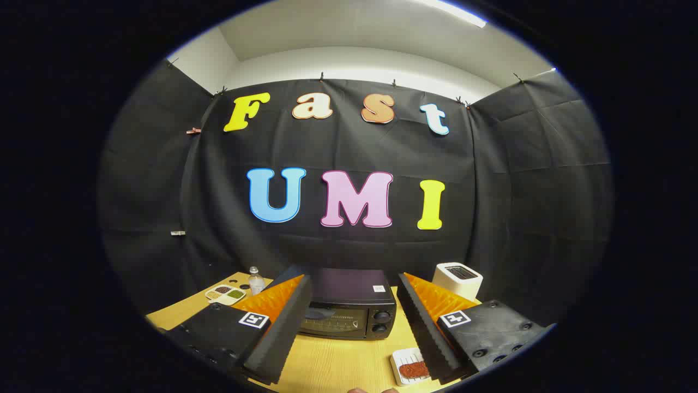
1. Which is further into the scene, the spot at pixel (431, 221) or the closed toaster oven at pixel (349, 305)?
The spot at pixel (431, 221).
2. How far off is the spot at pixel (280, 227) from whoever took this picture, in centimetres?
That's 83.8cm.
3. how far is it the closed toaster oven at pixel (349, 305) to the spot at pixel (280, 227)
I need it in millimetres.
Just about 637mm.
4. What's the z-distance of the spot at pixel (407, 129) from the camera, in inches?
It's 36.4in away.
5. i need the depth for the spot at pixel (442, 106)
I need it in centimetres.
I'd estimate 94.9cm.
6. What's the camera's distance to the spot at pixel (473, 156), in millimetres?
The spot at pixel (473, 156) sits about 950mm away.
